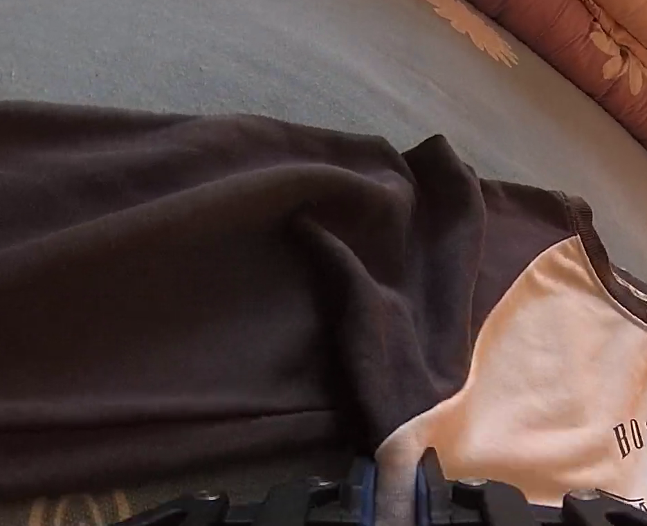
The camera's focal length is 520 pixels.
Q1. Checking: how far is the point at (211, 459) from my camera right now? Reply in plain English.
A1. It's about 12.7 centimeters away.

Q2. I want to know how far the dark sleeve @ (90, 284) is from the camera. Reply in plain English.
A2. Approximately 12.9 centimeters.

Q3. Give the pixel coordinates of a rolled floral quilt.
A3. (576, 7)

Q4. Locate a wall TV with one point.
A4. I can't see the wall TV here.

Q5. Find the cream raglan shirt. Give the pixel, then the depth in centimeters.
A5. (576, 381), 23.0 centimeters

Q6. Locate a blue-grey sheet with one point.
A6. (194, 21)

